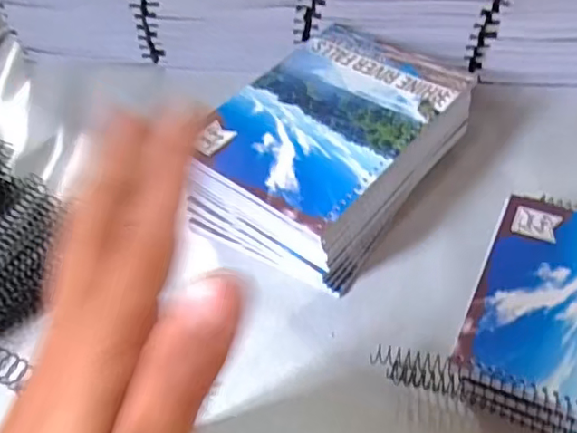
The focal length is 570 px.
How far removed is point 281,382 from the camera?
1.256ft

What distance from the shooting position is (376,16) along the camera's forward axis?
0.509 meters

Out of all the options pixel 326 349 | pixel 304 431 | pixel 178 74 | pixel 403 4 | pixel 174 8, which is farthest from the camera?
pixel 178 74

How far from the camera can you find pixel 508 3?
19.16 inches

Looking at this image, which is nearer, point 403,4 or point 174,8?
point 403,4

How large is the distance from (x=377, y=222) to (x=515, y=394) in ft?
0.525

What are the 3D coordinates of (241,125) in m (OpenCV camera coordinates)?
(-0.036, -0.070, 0.437)

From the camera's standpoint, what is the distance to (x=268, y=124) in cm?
43.6

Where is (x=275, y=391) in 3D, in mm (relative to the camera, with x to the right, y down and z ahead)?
(-8, 116, 379)

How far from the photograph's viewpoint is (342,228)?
38.9 cm

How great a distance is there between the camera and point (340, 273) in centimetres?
41.6

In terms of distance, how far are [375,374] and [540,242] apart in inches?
5.76

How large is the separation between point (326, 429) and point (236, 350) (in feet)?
0.269

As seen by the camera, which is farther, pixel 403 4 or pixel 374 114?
pixel 403 4

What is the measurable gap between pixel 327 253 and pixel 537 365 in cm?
14.8

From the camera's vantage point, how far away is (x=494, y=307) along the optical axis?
36.0 cm

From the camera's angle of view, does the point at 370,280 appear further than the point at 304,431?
Yes

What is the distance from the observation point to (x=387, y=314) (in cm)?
40.7

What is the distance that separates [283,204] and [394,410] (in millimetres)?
153

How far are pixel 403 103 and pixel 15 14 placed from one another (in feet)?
1.455

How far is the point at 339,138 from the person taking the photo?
0.419 meters

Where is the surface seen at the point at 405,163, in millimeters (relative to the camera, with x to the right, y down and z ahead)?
(87, -39, 418)

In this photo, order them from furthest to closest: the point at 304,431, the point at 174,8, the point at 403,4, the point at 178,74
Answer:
the point at 178,74, the point at 174,8, the point at 403,4, the point at 304,431
